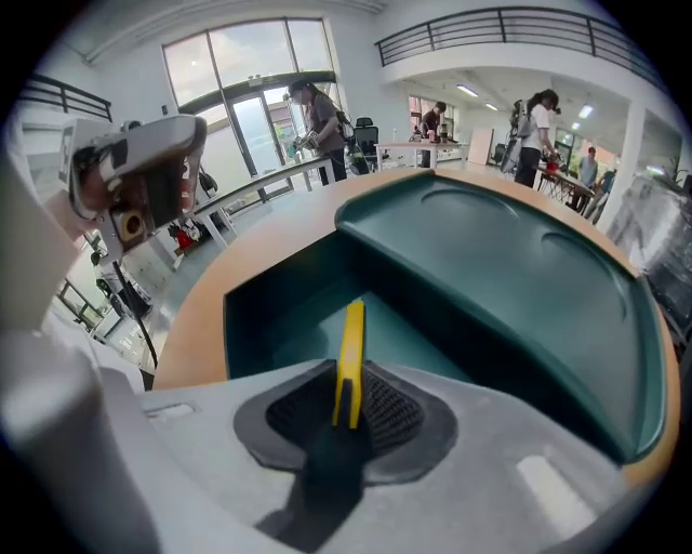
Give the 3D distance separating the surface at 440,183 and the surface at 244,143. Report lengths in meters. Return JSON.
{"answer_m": 4.142}

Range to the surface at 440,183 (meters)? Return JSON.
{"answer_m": 0.154}

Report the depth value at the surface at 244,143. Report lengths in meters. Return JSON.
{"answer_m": 2.440}

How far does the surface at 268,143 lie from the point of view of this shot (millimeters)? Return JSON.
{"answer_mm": 2722}

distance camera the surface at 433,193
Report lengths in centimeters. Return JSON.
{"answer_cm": 14.4}

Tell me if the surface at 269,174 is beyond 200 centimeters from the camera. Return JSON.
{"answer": false}

